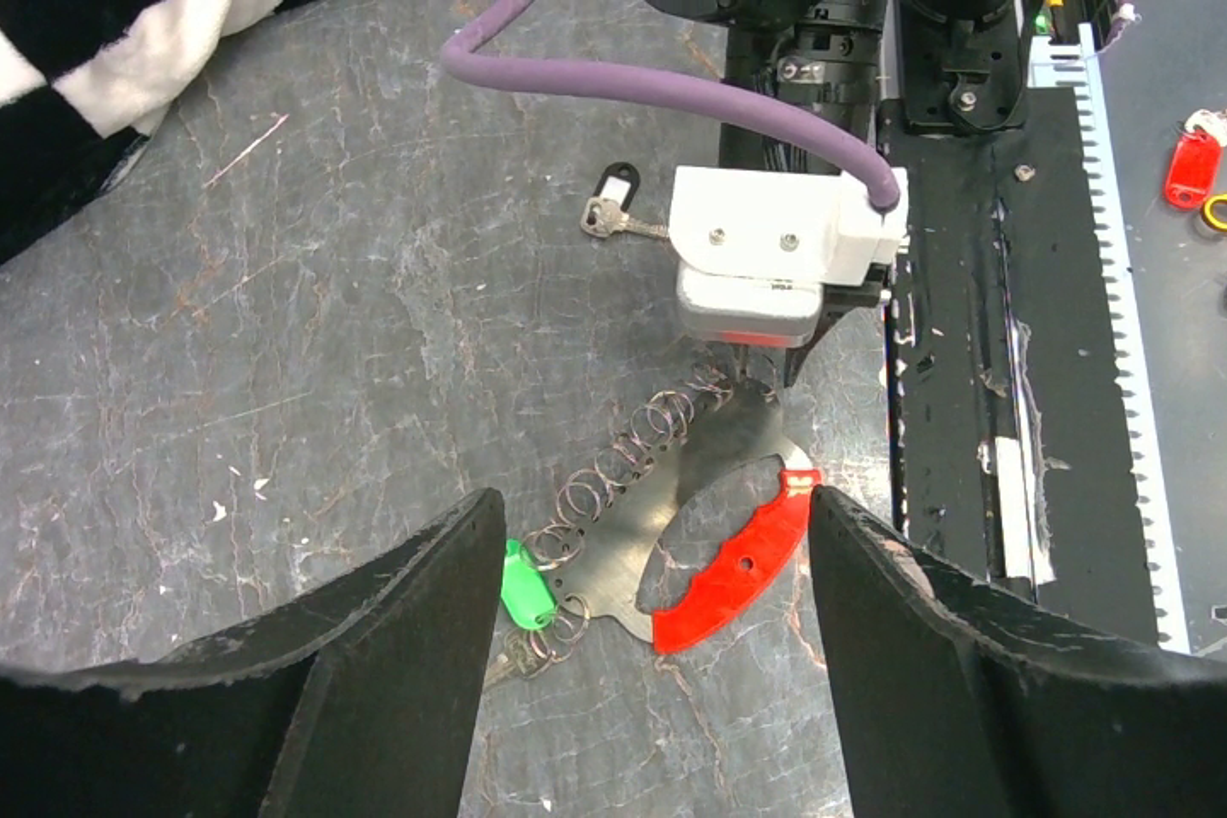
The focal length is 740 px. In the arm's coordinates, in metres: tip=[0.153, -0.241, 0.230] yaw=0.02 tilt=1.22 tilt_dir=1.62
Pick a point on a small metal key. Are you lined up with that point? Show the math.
Small metal key: pixel (517, 663)
Going straight down, the gripper lands at: (704, 599)
Offset right in the image ~ -0.091 m
Offset up in the image ~ -0.029 m
Image right, in the arm's axes = (cos(yaw), sin(yaw)) = (cos(0.02), sin(0.02)) = (1.000, 0.020)
Image up, in the arm's axes = (-sin(yaw), cos(yaw)) = (-0.020, 1.000)
Move = offset right * image right + offset up * image up = -0.091 * (1.000, 0.020) + (-0.029) * (-0.020, 1.000) = (-0.090, -0.031) m
Target = tip + move = (0.153, -0.241) + (-0.090, -0.031) = (0.063, -0.272) m
Length of the move = sqrt((-0.090)**2 + (-0.031)**2) = 0.095 m
Lined up (within 0.02 m)? 0.095 >= 0.02, so no
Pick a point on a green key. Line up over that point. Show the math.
Green key: pixel (527, 597)
Going straight down, the gripper lands at: (704, 599)
Offset right in the image ~ -0.085 m
Offset up in the image ~ 0.002 m
Image right, in the arm's axes = (cos(yaw), sin(yaw)) = (cos(0.02), sin(0.02)) = (1.000, 0.020)
Image up, in the arm's axes = (-sin(yaw), cos(yaw)) = (-0.020, 1.000)
Move = offset right * image right + offset up * image up = -0.085 * (1.000, 0.020) + 0.002 * (-0.020, 1.000) = (-0.085, 0.000) m
Target = tip + move = (0.153, -0.241) + (-0.085, 0.000) = (0.068, -0.241) m
Length of the move = sqrt((-0.085)**2 + 0.000**2) = 0.085 m
Already lined up (within 0.02 m)? 0.085 >= 0.02, so no
